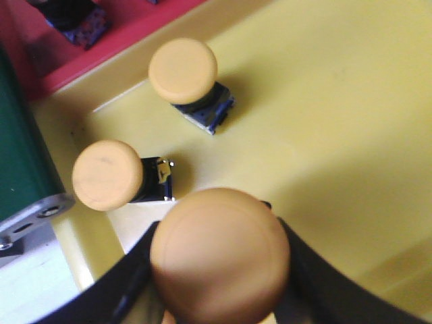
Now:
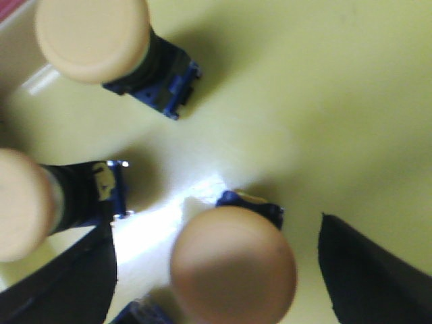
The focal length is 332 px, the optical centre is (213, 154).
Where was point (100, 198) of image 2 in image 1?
[159, 181]
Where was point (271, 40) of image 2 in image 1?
[285, 86]
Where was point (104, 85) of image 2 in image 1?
[176, 106]
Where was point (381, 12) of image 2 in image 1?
[362, 73]
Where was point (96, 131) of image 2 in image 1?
[153, 138]
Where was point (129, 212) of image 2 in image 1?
[173, 197]
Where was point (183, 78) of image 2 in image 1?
[224, 106]
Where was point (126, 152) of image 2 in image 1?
[173, 156]
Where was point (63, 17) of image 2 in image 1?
[165, 64]
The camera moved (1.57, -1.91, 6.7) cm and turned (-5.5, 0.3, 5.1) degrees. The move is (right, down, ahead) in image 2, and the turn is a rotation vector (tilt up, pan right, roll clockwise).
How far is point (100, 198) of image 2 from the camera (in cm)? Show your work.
In image 1: (159, 181)
Lens distortion: small
Corrected for the turn = (159, 181) rotated by (5.5, -0.3, -5.1) degrees = (159, 154)
Shift in x = 159 - 100 = 59 px
Pixels from centre = 159 - 213 = -54 px
Depth = (focal length * move right - pixels from centre * move ahead) / shift = (332 * 1.57 - (-54) * 6.7) / 59 = (521.24 - (-361.8)) / 59 = 883.04 / 59 = 15.0 cm
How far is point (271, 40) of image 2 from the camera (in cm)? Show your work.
In image 1: (285, 86)
Lens distortion: small
Corrected for the turn = (285, 86) rotated by (5.5, -0.3, -5.1) degrees = (277, 46)
Shift in x = 277 - 271 = 6 px, too small to triangulate
Depth ~ 17.2 cm
